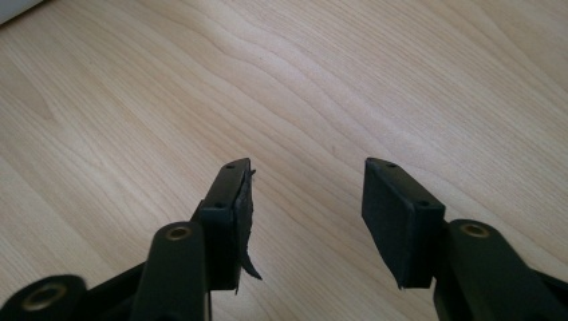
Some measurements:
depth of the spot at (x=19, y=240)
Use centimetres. 17.8 centimetres from the camera.
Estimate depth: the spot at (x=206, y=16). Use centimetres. I'd say 19.8 centimetres.
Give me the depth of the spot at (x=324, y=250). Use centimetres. It's roughly 16.6 centimetres from the lens.
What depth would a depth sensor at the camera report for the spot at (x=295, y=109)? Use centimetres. I'd say 18.2 centimetres.
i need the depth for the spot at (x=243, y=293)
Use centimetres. Its depth is about 16.5 centimetres.
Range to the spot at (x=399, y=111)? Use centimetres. Depth: 17.8 centimetres.
